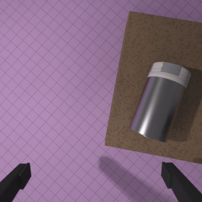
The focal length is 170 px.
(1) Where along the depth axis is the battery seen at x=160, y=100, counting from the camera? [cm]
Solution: Around 13.2 cm
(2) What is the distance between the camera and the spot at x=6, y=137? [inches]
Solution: Around 8.1 in
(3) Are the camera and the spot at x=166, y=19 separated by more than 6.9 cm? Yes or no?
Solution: Yes
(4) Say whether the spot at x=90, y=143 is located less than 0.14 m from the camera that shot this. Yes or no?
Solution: No
